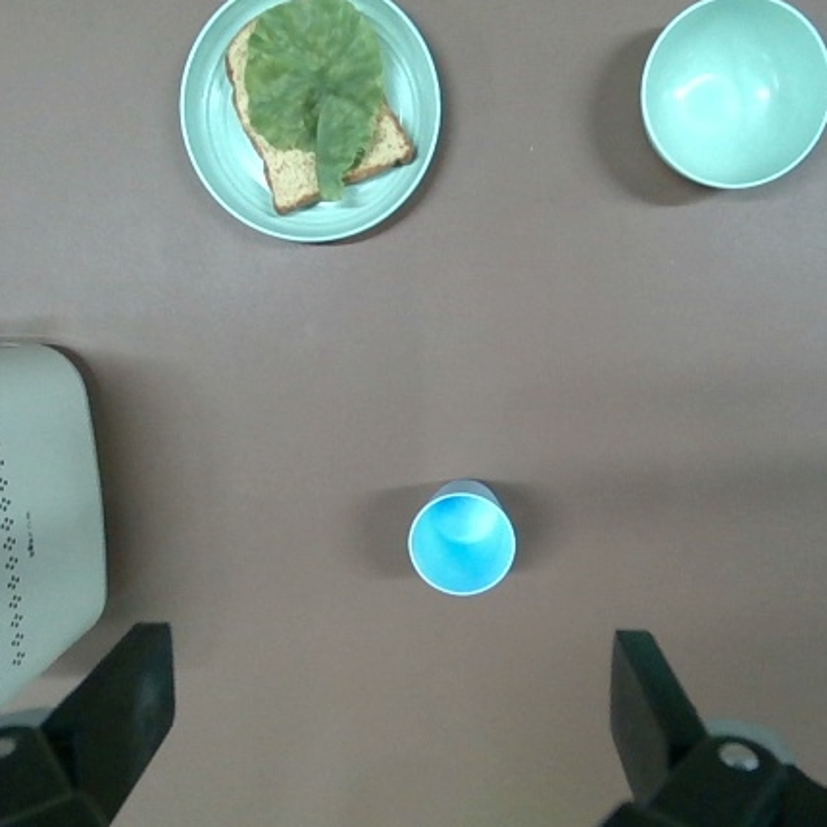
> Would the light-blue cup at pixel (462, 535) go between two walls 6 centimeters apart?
No.
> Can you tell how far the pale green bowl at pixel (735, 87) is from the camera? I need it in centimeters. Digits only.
56.1
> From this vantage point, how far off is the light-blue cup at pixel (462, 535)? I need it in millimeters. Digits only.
602
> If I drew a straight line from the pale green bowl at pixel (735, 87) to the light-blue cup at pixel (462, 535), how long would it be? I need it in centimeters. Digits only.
40.5
